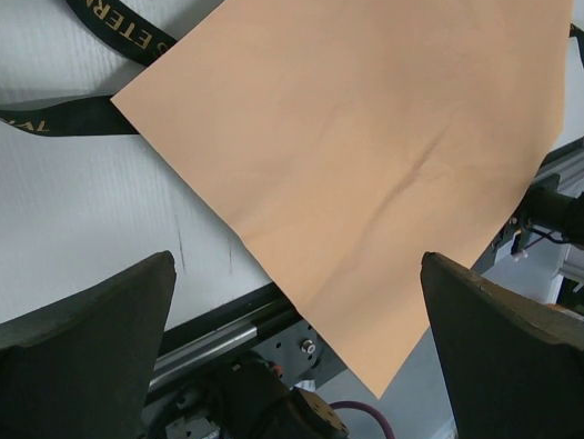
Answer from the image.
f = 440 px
[request] How far is the spot at x=434, y=408 from me, looking through this camera (centimetres)? Just the number.
[reply] 76.1
[request] Camera distance of the spot at x=489, y=0 (centimetres)? Just the number.
[reply] 45.9
[request] What's the range from the camera to the spot at x=416, y=2 (centimetres)? Just the number.
[reply] 38.9
[request] So how far away from us is the spot at x=231, y=386 in this picture (centimetres)? Just the number.
[reply] 37.5
[request] I'm trying to figure out if the spot at x=572, y=161 or the spot at x=413, y=43 is closer to the camera. Which?
[reply] spot at x=413, y=43
